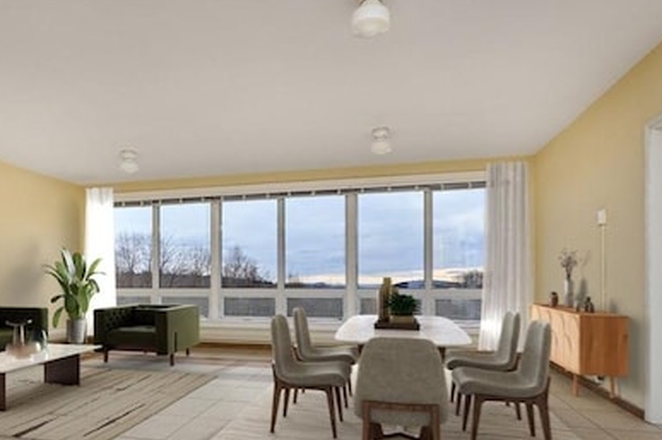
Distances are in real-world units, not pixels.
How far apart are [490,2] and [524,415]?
2.95 metres

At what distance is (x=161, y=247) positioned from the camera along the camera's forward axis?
7.41 meters

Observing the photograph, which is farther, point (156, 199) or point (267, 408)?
point (156, 199)

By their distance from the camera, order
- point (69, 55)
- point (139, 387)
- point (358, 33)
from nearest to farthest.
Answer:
point (358, 33) → point (69, 55) → point (139, 387)

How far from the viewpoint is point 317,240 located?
7035 millimetres

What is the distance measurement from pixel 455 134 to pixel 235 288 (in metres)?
4.01

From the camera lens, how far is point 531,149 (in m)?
6.29

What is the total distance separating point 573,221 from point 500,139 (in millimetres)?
1294

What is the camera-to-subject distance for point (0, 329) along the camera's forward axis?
496 cm

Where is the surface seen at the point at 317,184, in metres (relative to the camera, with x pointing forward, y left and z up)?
(6.97, 0.26, 0.52)

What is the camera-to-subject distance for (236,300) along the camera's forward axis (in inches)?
280

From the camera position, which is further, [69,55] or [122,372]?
[122,372]

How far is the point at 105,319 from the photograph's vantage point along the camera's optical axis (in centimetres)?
534

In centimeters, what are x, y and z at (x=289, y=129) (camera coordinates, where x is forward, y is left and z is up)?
(509, 50, 99)

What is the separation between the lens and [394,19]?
10.0 ft

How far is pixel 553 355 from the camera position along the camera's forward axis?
4598mm

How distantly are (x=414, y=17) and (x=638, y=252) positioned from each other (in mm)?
2540

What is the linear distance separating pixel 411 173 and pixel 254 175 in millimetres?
2383

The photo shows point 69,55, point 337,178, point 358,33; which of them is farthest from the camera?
point 337,178

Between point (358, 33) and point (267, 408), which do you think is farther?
point (267, 408)

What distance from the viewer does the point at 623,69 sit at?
160 inches

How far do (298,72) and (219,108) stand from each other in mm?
1056

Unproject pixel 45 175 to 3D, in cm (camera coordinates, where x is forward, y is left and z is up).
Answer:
(670, 458, 71)
